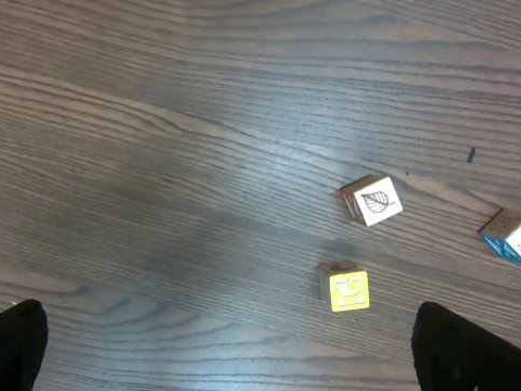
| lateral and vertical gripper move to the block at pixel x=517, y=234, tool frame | Right 23.0 centimetres, down 7.5 centimetres |
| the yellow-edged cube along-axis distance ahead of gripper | 14.7 centimetres |
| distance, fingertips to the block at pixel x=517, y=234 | 29.1 centimetres |
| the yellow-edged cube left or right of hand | Right |
